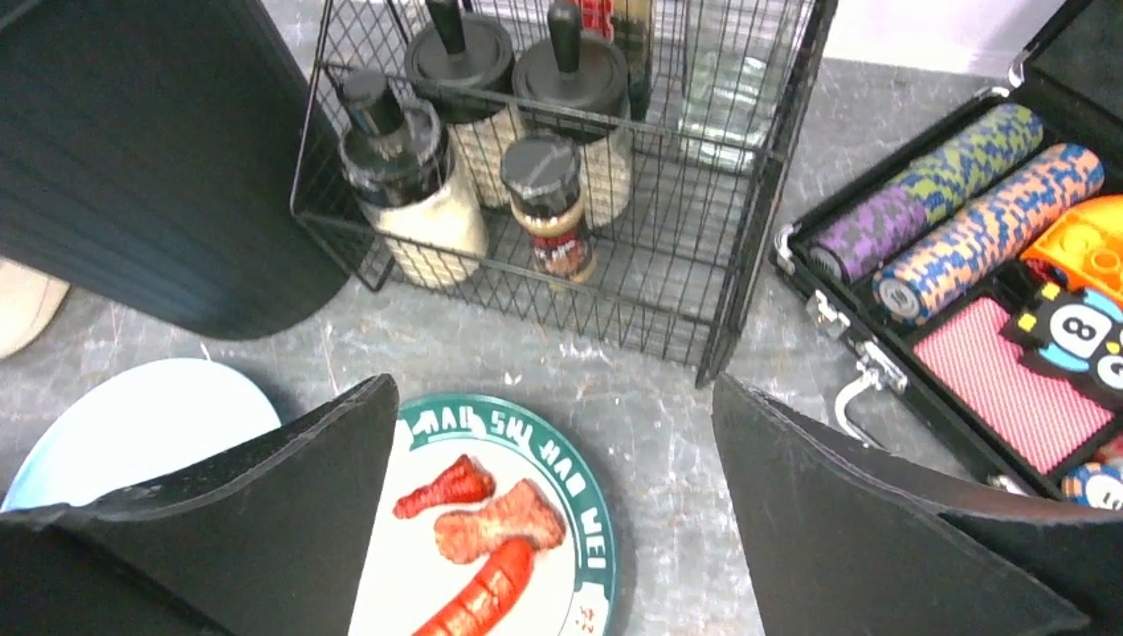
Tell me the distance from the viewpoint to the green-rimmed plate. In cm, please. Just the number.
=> 36.9
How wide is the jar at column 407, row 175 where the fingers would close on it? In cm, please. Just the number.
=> 5.7
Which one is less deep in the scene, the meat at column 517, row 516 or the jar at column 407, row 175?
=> jar
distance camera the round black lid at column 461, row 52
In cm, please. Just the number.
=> 31.2
